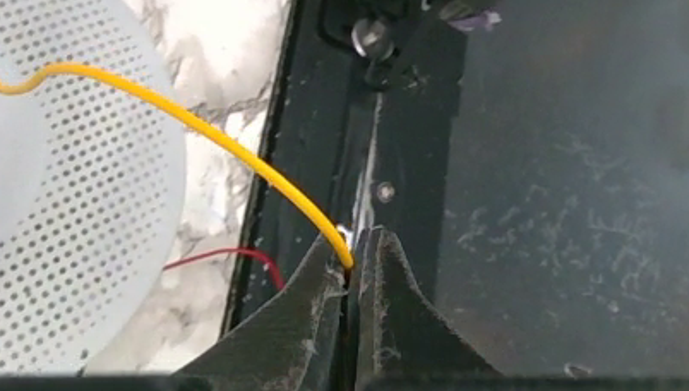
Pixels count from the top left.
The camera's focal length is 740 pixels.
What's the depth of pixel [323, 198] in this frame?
43.2 cm
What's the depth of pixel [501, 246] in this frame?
49.8 cm
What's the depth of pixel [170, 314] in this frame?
37.0 cm
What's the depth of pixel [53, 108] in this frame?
29.3 cm
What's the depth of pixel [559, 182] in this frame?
54.4 cm
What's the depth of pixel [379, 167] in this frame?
45.2 cm
